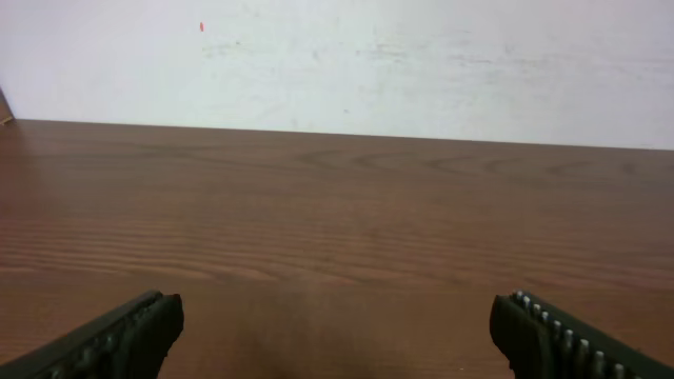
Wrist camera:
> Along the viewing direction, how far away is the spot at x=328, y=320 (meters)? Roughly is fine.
0.29 m
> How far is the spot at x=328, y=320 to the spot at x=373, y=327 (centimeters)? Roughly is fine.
4 cm
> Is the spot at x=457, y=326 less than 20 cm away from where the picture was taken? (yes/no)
no
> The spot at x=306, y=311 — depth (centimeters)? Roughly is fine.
29 cm
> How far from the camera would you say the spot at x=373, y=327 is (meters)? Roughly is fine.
0.28 m
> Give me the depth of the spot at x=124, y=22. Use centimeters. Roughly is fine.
53 cm
